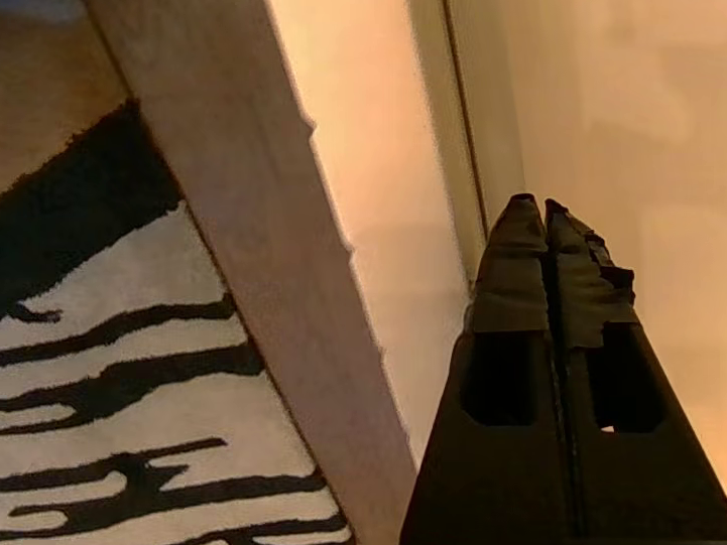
I need to know which of point (183, 439) and point (103, 275) is farther from the camera. Reply in plain English.
Of point (183, 439) and point (103, 275), the more distant from the viewpoint is point (183, 439).
Need the farther of point (156, 262) and point (257, 108) from the camera. Reply in plain English.
Between point (257, 108) and point (156, 262), the one that lies farther from the camera is point (156, 262).
Let me know the depth of point (291, 221). (in inches) Reply in plain English.
Along the camera's viewing axis, point (291, 221) is 23.2 inches out.
